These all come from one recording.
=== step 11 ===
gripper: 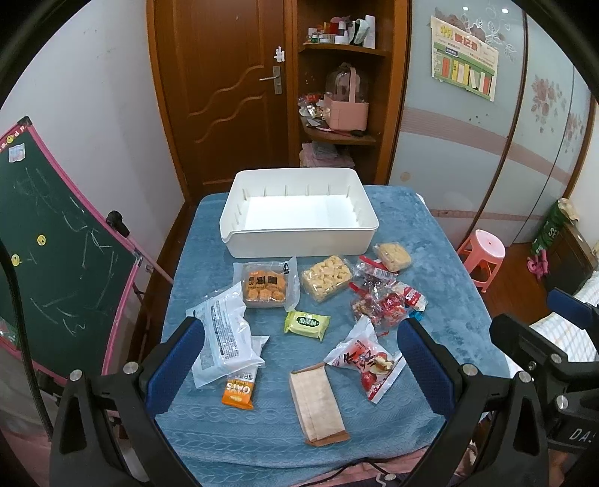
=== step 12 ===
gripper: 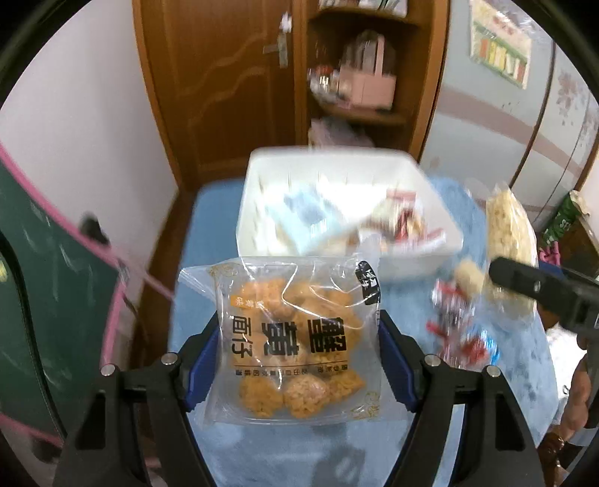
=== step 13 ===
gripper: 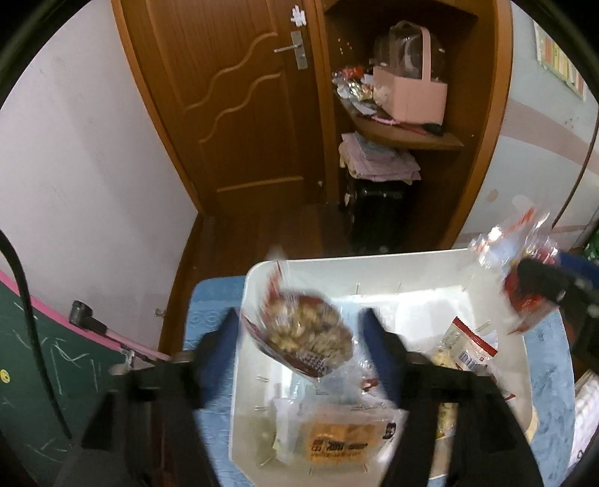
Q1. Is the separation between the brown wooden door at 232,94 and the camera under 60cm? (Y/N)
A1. N

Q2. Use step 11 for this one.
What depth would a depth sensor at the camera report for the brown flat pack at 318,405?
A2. around 27.6cm

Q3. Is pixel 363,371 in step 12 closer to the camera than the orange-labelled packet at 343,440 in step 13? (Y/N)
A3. Y

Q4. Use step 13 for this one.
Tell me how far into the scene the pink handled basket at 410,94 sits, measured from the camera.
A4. around 45.5cm

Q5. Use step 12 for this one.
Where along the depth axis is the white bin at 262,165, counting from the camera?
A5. around 40.3cm

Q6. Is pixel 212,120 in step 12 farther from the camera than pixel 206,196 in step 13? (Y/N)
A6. N

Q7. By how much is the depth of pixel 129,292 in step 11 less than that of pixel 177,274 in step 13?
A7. 53.5cm

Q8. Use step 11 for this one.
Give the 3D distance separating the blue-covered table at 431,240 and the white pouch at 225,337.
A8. around 51.9cm

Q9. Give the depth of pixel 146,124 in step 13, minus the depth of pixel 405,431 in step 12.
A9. 63.2cm

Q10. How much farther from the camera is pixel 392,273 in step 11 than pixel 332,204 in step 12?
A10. 7.2cm

